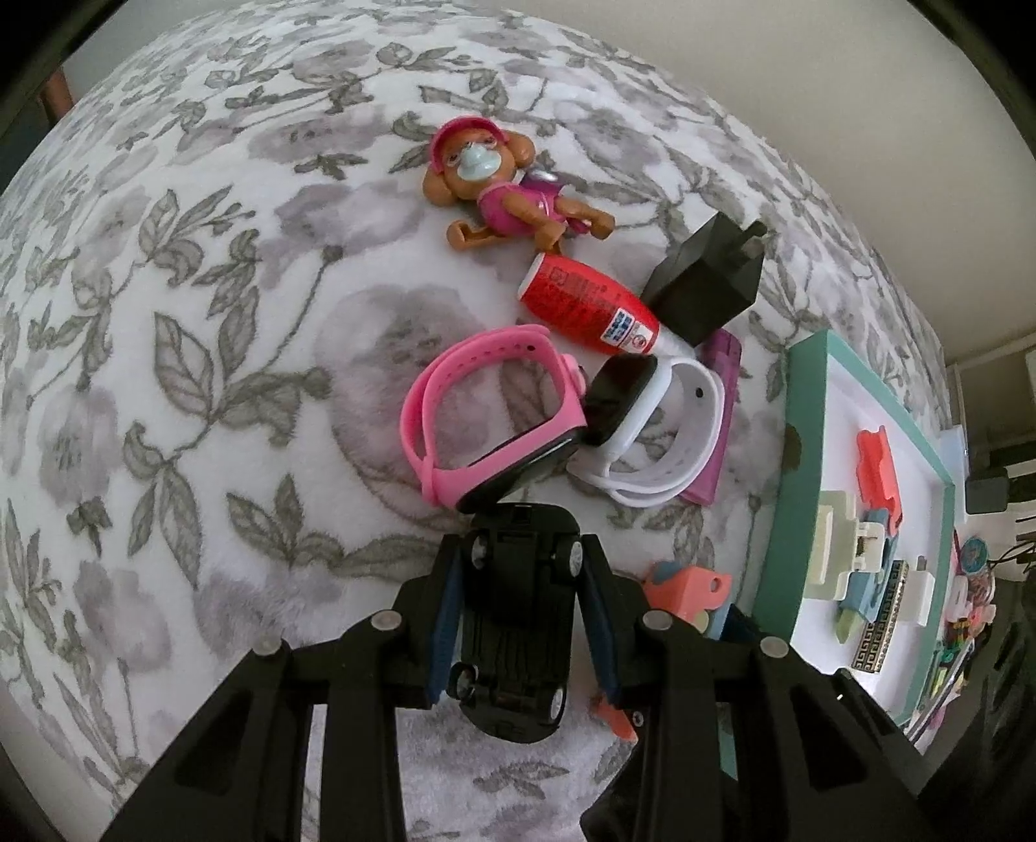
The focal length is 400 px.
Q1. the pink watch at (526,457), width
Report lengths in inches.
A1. Somewhere near 2.3 inches.

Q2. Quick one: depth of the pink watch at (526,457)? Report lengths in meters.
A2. That's 0.106 meters.

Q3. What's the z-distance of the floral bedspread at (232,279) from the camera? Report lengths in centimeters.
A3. 12.1 centimeters from the camera.

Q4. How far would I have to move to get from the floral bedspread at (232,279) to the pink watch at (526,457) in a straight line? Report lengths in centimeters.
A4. It's about 13.9 centimeters.

